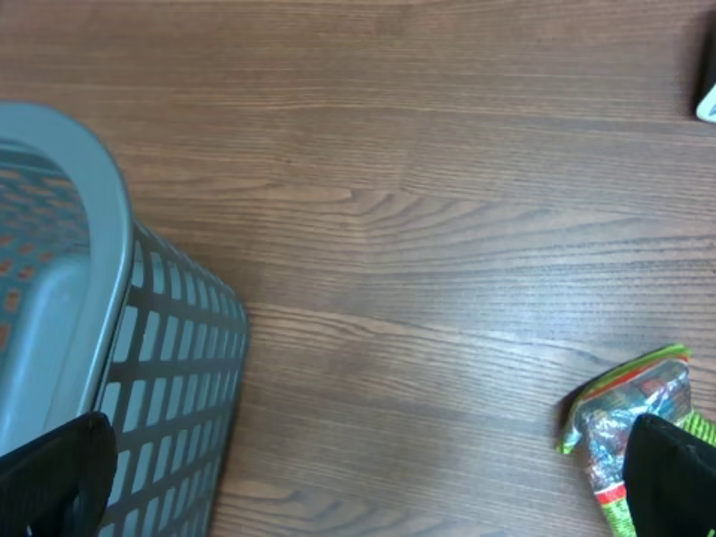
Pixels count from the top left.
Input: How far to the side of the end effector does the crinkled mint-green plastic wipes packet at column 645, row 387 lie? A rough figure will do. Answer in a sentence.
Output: I'd say 22 cm to the right.
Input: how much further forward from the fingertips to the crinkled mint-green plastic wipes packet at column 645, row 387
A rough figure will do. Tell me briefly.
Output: Approximately 23 cm.
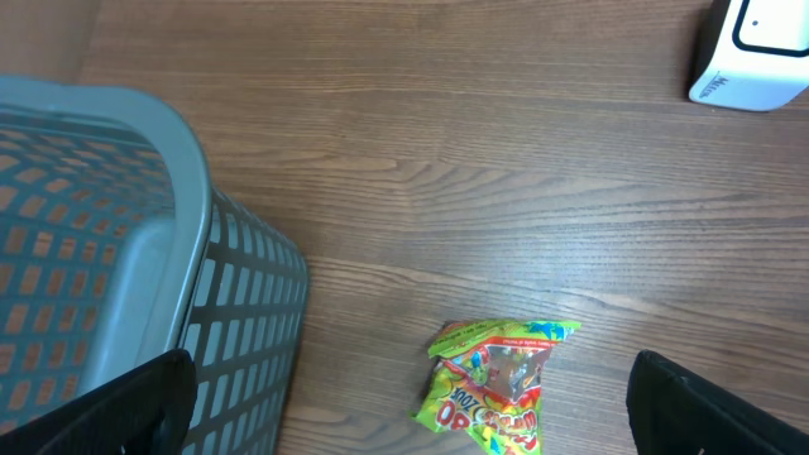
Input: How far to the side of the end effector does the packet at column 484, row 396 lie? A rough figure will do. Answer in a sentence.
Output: I'd say 7 cm to the right.
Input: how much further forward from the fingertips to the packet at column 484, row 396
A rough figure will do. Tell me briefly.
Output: Approximately 21 cm.
